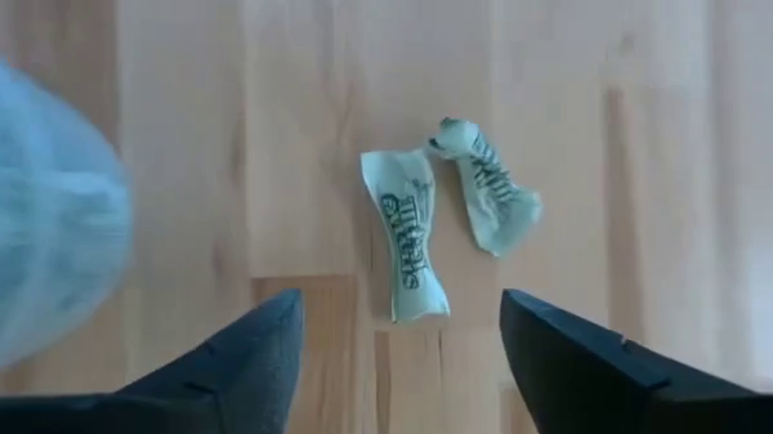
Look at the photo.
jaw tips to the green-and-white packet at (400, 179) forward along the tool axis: 5.0cm.
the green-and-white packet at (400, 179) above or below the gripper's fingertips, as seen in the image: Above.
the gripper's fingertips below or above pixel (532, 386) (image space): Above.
